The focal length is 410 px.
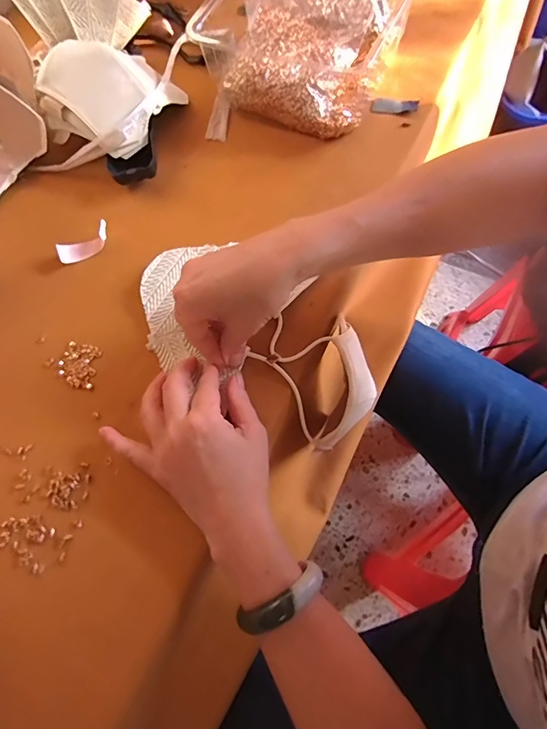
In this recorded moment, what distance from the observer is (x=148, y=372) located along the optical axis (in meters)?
0.380

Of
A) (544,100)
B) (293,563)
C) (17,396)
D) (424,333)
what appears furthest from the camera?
(544,100)

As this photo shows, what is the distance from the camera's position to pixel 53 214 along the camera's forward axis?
433mm

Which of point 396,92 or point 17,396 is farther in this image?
point 396,92

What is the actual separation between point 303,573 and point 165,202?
0.379 meters

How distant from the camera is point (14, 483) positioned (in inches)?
13.86

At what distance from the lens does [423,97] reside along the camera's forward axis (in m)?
0.450

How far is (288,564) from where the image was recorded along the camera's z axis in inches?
11.74

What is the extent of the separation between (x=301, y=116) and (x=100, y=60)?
0.678ft

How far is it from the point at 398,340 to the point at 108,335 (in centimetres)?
31.3

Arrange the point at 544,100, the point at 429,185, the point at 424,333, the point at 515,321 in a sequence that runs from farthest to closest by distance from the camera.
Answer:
the point at 544,100 > the point at 515,321 > the point at 424,333 > the point at 429,185

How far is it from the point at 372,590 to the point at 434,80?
0.937m

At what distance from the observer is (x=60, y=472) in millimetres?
352

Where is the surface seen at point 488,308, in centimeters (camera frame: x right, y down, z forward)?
(54.4, -14.1, 104.7)

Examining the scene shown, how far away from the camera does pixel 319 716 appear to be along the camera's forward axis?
0.266m

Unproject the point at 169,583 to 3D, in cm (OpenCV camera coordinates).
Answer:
(-8.1, 17.2, 32.4)

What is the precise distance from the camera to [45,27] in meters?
0.459

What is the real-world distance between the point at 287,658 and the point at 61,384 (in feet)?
0.954

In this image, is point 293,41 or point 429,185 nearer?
point 429,185

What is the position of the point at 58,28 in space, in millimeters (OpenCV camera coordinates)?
(-238, -373, 458)

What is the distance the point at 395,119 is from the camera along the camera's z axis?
444 mm

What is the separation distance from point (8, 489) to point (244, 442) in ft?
0.694

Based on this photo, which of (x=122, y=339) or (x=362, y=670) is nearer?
(x=362, y=670)
